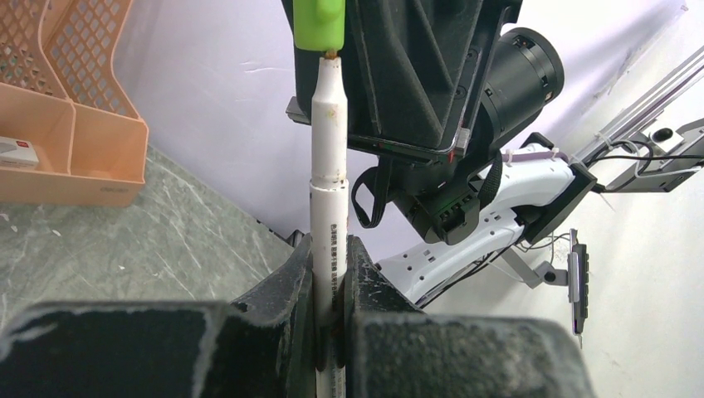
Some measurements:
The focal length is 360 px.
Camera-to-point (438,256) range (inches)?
17 in
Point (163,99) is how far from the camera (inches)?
24 in
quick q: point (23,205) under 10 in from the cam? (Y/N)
N
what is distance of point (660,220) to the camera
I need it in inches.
42 in
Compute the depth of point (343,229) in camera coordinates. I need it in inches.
4 in
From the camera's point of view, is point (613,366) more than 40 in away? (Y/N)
Y
